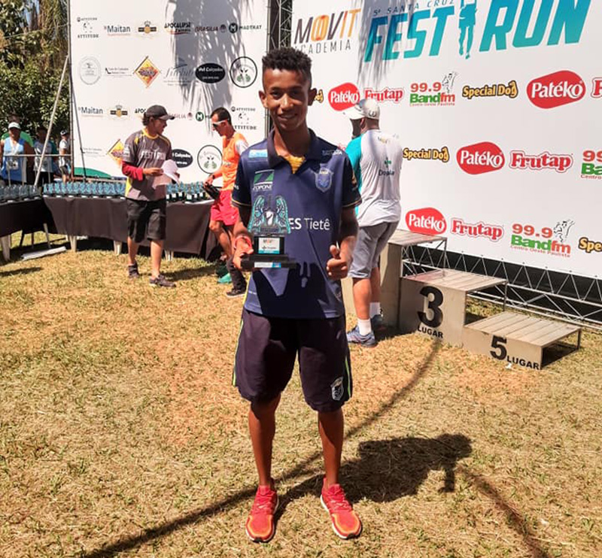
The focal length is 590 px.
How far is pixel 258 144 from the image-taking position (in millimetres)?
2502

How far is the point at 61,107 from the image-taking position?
1936 centimetres

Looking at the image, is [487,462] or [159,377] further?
[159,377]

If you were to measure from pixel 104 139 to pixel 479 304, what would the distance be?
770 centimetres

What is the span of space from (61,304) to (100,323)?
84cm

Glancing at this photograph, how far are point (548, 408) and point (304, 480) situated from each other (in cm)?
192

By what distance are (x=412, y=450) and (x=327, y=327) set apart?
1364mm

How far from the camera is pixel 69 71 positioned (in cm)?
1111

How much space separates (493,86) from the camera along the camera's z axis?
6.23 meters

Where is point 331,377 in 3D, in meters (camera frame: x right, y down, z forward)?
(0.13, 0.42, 2.53)

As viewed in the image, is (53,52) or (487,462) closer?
(487,462)

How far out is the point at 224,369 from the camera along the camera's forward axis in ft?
15.1

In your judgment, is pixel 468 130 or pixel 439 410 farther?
pixel 468 130

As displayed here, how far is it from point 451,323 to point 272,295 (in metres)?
3.15

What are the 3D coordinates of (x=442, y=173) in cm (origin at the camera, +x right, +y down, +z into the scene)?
(163, -122, 682)

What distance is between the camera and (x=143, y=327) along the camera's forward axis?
552cm

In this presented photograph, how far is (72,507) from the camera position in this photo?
9.36 feet

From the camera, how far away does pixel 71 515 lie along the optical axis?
279 cm

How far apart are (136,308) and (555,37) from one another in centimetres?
491

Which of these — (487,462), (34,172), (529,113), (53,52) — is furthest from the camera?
(53,52)

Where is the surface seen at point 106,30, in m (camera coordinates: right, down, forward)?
(-3.48, -4.45, 10.58)

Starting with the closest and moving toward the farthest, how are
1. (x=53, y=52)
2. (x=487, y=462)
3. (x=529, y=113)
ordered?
(x=487, y=462) < (x=529, y=113) < (x=53, y=52)

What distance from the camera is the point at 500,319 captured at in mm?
5332
